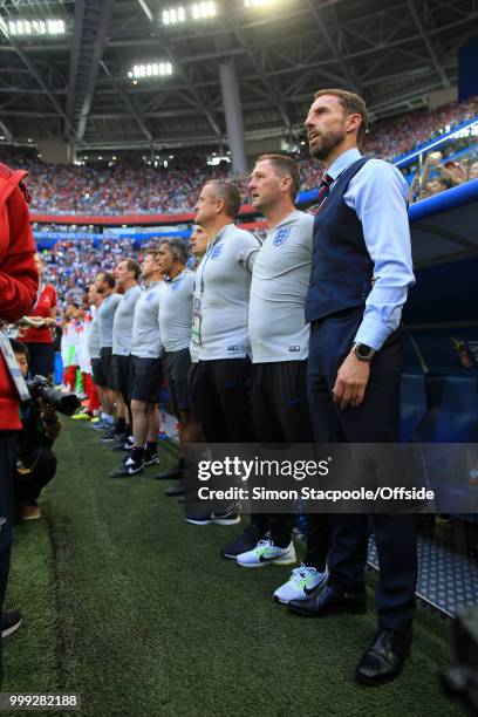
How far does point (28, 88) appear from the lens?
90.1 feet

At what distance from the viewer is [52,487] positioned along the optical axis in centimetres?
395

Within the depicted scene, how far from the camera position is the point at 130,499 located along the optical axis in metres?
3.59

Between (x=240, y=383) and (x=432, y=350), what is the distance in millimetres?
1382

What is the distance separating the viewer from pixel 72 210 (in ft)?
116

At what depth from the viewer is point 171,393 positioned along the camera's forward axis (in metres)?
4.20

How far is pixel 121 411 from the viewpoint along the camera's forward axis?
5.79m

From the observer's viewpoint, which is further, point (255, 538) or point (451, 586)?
point (255, 538)

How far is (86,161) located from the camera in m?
36.8

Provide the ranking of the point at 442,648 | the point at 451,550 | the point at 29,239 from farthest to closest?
1. the point at 451,550
2. the point at 442,648
3. the point at 29,239

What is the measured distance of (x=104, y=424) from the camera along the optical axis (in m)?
6.79

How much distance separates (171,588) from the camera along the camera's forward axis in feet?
7.27

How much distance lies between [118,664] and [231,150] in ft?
93.8

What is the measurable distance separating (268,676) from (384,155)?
2817 cm

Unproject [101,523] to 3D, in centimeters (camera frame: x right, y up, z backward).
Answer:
(-83, -100, -309)

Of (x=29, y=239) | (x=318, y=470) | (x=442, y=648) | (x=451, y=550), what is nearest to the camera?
(x=29, y=239)

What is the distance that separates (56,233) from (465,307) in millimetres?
34691

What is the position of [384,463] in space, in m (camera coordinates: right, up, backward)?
(0.48, -0.35, -1.69)

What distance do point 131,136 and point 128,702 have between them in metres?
36.9

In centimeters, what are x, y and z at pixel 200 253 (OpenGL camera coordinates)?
(-30, 82, -399)

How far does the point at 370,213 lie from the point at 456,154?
2397mm

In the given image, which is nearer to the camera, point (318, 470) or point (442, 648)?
point (442, 648)

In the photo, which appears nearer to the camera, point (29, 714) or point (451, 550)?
point (29, 714)
